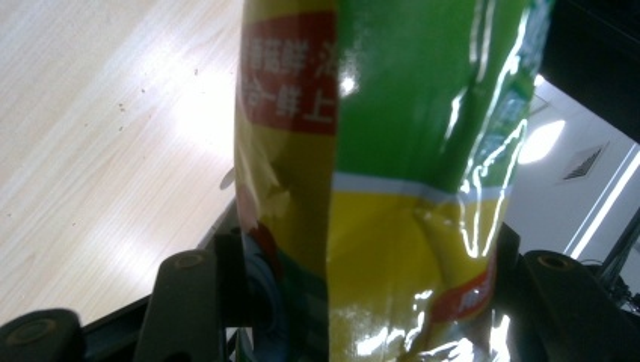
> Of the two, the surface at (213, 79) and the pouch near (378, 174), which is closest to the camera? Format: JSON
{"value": "pouch near (378, 174)"}
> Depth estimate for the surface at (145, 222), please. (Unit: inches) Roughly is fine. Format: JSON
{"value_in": 16}
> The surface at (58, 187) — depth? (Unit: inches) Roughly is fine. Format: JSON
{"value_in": 10}
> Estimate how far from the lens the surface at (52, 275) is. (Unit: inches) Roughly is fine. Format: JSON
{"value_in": 12}
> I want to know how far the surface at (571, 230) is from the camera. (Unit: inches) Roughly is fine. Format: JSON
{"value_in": 91}
